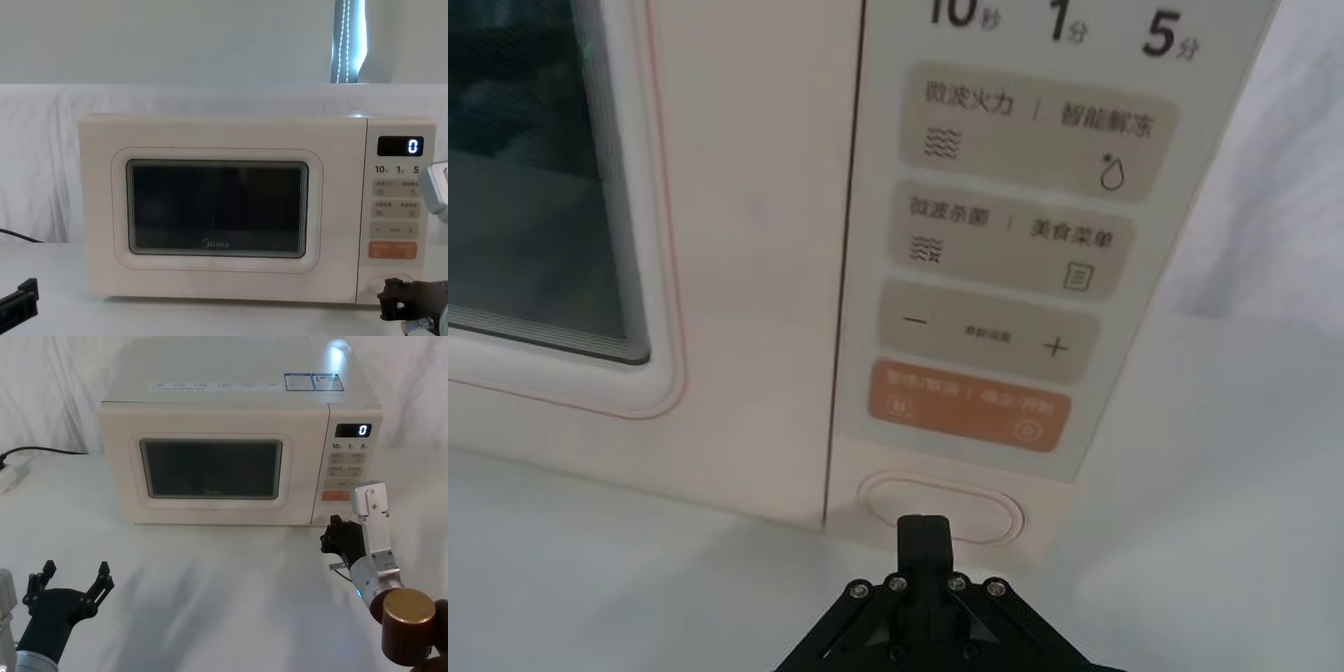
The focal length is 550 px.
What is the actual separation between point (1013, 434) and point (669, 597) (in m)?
0.134

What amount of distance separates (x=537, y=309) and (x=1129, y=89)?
185mm

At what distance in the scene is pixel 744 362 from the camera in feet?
0.562

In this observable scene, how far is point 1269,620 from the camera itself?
218mm

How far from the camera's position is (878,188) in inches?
5.25

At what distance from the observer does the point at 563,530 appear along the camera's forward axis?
21.0 centimetres

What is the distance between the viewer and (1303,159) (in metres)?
0.427

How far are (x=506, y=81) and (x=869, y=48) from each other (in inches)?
3.87

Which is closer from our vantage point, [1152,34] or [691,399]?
[1152,34]

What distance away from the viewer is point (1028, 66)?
0.114 meters

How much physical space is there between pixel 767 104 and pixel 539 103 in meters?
0.065

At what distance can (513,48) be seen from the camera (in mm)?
136

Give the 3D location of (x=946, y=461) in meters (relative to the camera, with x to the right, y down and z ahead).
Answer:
(0.016, 0.039, 0.177)

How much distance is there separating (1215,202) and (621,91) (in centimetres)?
46.5

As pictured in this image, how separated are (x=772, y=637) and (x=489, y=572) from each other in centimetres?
10.3

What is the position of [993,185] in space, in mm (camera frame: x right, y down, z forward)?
(23, -36, 128)

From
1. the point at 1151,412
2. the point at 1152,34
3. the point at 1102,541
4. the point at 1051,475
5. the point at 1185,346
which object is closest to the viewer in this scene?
the point at 1152,34

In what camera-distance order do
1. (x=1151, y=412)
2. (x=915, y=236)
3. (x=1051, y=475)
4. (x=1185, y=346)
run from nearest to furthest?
(x=915, y=236)
(x=1051, y=475)
(x=1151, y=412)
(x=1185, y=346)

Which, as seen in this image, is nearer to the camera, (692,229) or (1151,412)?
(692,229)

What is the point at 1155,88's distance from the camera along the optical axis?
0.370ft

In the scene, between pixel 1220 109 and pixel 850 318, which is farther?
pixel 850 318

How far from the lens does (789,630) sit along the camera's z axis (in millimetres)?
190

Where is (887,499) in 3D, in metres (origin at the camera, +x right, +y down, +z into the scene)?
(-0.003, 0.056, 0.192)
